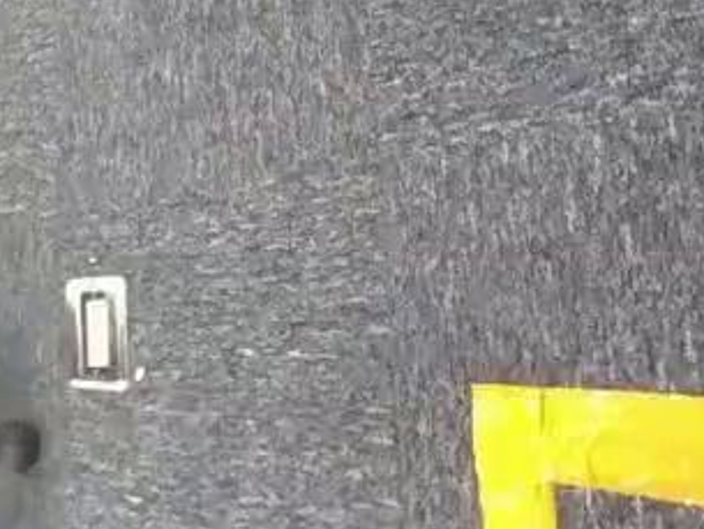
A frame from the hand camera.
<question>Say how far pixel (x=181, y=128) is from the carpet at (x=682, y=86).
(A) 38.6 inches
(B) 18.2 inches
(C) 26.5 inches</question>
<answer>(B) 18.2 inches</answer>
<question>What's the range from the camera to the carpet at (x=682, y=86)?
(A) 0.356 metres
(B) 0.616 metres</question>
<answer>(B) 0.616 metres</answer>
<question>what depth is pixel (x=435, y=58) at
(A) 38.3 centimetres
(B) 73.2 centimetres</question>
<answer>(B) 73.2 centimetres</answer>
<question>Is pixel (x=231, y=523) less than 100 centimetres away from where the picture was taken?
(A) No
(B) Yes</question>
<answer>(B) Yes</answer>
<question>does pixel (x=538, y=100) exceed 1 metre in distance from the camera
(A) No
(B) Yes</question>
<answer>(A) No</answer>
